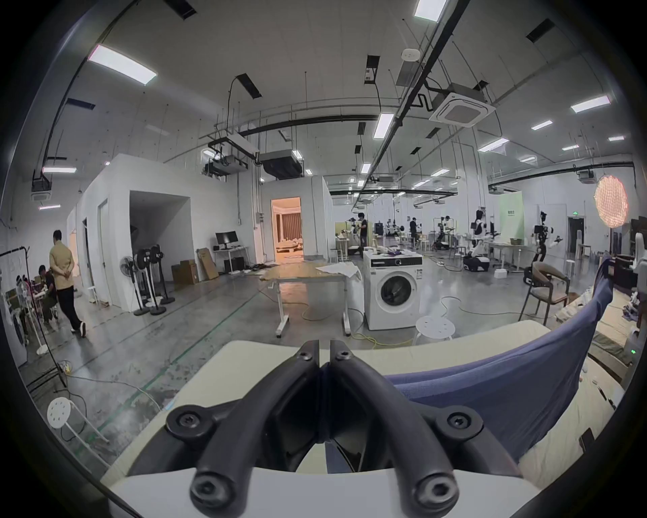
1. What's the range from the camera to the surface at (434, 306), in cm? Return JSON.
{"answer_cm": 246.8}
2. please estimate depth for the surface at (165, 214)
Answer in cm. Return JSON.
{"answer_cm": 423.4}
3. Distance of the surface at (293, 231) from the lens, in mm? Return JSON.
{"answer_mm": 7230}
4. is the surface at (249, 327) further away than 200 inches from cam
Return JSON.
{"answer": false}
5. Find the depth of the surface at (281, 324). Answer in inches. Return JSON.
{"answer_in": 85.2}
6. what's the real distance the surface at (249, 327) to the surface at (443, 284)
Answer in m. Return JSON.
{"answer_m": 3.541}
